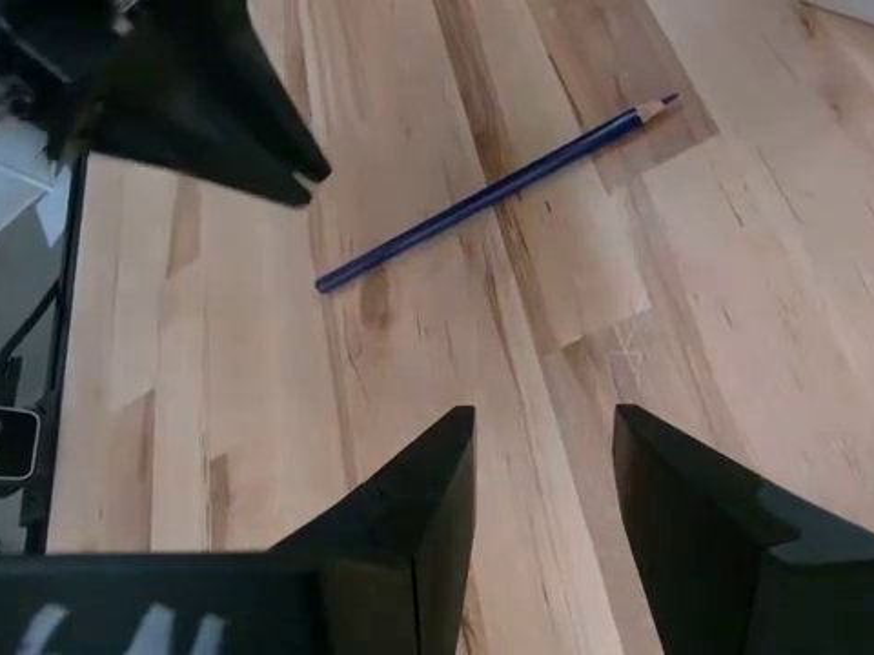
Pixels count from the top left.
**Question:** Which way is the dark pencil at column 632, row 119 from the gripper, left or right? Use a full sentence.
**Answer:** Aligning the TCP with the dark pencil at column 632, row 119 requires a shift to the right.

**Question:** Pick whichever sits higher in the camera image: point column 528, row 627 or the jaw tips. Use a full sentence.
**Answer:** In the camera image, the jaw tips appear higher than point column 528, row 627.

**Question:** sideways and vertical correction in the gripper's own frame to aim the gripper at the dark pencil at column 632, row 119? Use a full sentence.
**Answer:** Aligning the claw with the dark pencil at column 632, row 119 in the gripper's own frame takes 4.1 cm to the right and 5.1 cm up.

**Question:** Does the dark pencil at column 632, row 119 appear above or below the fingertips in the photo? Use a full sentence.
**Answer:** In the photo, the dark pencil at column 632, row 119 is above the fingertips.

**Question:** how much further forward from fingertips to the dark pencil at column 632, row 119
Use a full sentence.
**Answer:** The approach-axis offset between the TCP and the dark pencil at column 632, row 119 is 13.8 cm.

